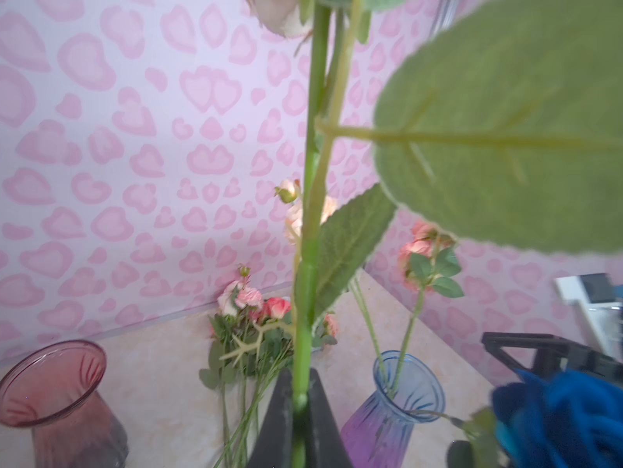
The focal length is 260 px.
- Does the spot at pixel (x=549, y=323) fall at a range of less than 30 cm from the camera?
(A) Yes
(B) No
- B
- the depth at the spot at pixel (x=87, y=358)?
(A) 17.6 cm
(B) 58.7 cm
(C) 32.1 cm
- C
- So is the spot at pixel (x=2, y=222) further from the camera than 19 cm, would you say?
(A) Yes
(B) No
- A
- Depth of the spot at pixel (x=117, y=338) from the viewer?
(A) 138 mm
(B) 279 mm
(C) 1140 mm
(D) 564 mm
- D
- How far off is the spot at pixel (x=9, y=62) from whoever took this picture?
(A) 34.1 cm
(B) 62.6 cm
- A
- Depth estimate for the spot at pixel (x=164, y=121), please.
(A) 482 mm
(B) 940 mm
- A
